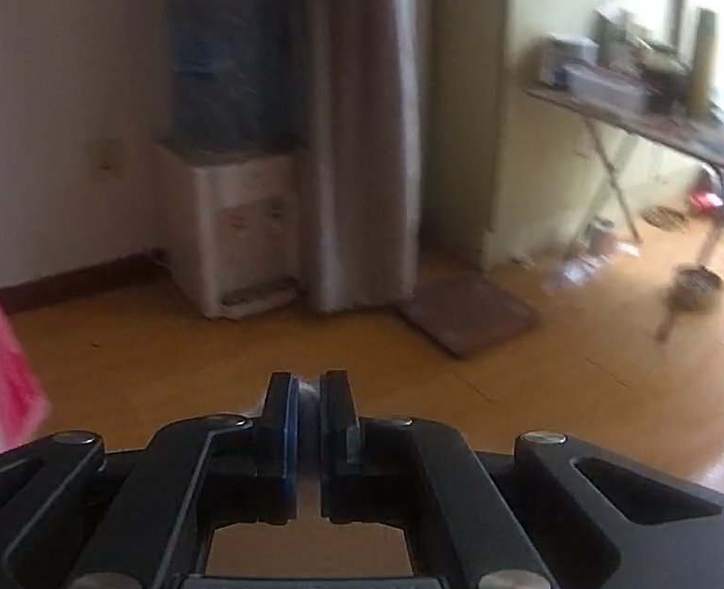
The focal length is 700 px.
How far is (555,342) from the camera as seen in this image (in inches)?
60.33

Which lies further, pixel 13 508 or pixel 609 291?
pixel 609 291

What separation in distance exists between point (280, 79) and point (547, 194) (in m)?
0.77

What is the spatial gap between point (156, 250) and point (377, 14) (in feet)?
2.63

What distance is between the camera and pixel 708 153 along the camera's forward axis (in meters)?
1.18

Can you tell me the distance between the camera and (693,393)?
4.528 feet

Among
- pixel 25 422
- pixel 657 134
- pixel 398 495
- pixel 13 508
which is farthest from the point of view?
pixel 657 134

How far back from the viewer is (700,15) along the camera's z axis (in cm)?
131.1

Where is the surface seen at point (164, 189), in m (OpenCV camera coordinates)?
(-0.445, -0.232, 1.524)

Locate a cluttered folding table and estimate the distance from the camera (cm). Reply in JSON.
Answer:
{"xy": [673, 123], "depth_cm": 130.4}

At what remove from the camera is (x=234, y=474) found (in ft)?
0.30

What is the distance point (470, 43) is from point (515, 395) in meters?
0.78

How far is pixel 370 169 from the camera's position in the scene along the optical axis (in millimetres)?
1401

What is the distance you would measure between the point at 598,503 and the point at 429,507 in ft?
0.07

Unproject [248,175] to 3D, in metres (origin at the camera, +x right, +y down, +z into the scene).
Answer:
(-0.231, -0.241, 1.403)

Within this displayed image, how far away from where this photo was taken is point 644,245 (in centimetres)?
193.7

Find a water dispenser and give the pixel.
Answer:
[228,159]

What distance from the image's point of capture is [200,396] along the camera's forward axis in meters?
1.33

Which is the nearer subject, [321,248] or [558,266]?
[321,248]
